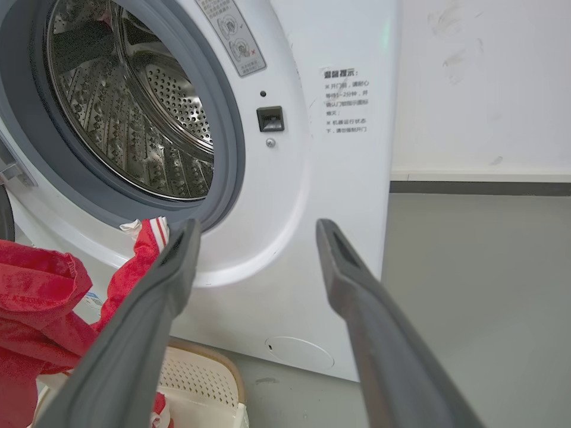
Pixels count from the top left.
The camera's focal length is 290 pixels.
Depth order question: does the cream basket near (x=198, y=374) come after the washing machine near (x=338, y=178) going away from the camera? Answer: Yes
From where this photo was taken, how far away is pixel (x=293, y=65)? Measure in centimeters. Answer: Roughly 21.4 cm from the viewpoint.
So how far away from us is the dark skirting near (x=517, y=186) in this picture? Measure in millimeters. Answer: It's about 826 mm away.
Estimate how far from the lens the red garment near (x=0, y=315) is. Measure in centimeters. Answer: Roughly 19.6 cm from the viewpoint.
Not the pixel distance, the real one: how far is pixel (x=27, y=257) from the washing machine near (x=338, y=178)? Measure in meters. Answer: Approximately 0.284 m.
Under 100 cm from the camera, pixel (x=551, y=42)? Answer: Yes
